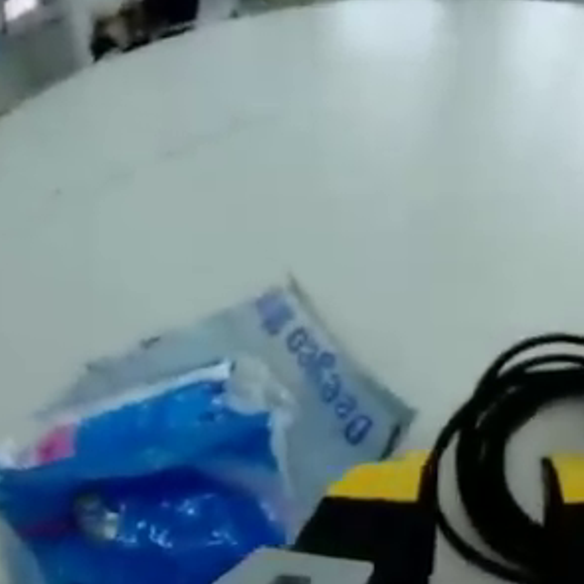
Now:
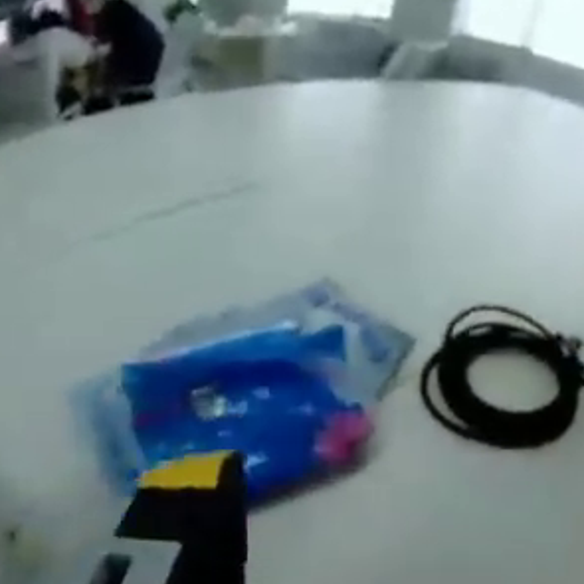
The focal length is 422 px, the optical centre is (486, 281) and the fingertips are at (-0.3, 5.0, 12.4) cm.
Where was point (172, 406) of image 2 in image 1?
[54, 522]
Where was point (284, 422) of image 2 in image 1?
[191, 561]
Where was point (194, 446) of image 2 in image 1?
[92, 576]
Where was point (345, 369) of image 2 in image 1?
[276, 479]
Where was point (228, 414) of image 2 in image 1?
[120, 543]
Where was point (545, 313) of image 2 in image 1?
out of view
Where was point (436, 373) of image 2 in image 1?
[454, 451]
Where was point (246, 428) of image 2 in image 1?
[140, 570]
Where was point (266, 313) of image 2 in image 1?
[202, 342]
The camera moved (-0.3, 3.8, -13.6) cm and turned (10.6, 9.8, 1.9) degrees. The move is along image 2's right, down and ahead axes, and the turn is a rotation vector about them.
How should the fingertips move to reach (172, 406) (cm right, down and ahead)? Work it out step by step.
Same point in image 1: (54, 522)
Lens distortion: too large to triangulate
Estimated depth ≈ 15.9 cm
Right of the camera ≈ -15.5 cm
Down from the camera ≈ 6.2 cm
From the fingertips = (right, down, depth) - fingertips = (-15.5, 6.2, 15.9) - (-0.3, 5.0, 12.4) = (-15.2, 1.2, 3.5) cm
If I closed now, would that point be between the fingertips? no
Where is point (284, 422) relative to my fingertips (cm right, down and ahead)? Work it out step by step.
Same point in image 1: (191, 561)
Lens distortion: too large to triangulate
Estimated depth ≈ 19.0 cm
Right of the camera ≈ -10.4 cm
Down from the camera ≈ 7.2 cm
From the fingertips = (right, down, depth) - fingertips = (-10.4, 7.2, 19.0) - (-0.3, 5.0, 12.4) = (-10.1, 2.2, 6.6) cm
If I closed now, would that point be between the fingertips? no
